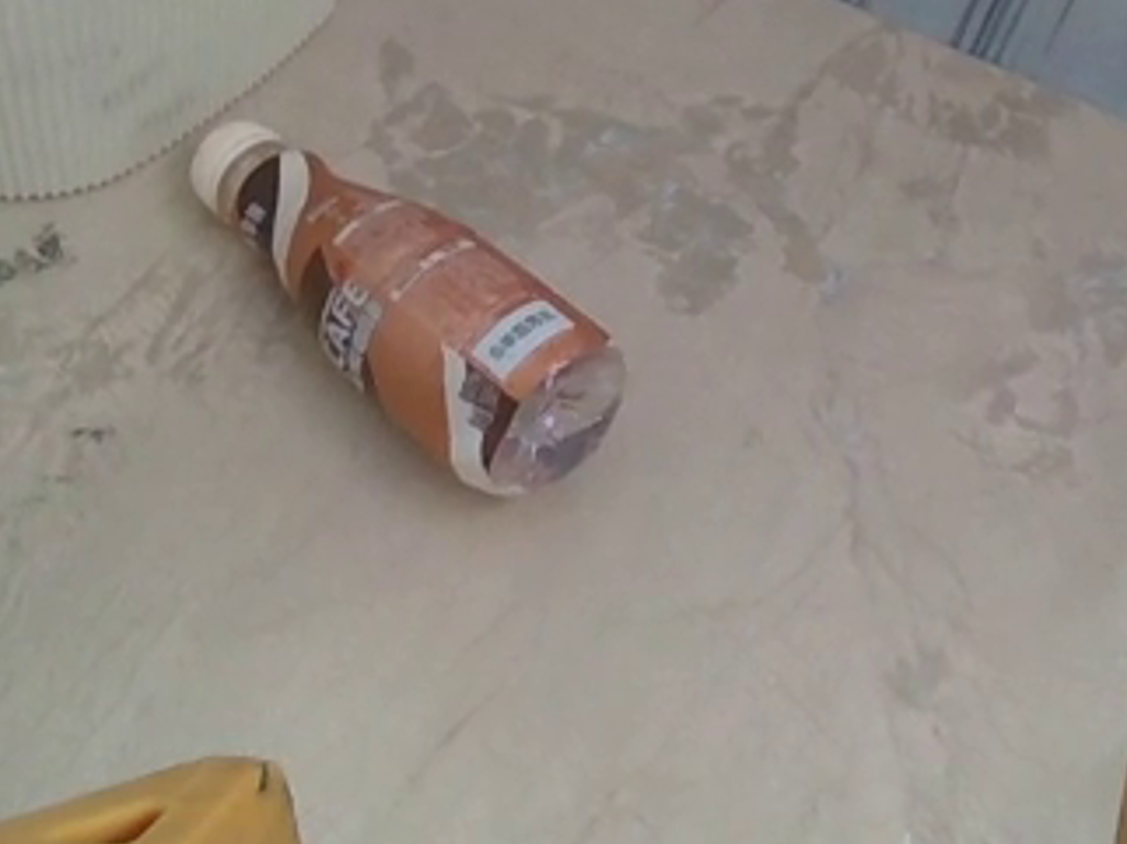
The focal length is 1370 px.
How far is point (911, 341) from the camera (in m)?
0.501
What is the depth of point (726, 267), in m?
0.505
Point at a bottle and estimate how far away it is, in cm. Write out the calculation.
Pixel: (470, 351)
Edge pixels: (336, 371), (454, 223)
Size in pixels = sqrt((454 - 336)^2 + (371 - 223)^2) = 189 px
True size ≈ 5.6 cm
Depth = focal length * true size / size in pixels = 1370 * 5.6 / 189 = 40.6 cm
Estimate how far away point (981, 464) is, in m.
0.470
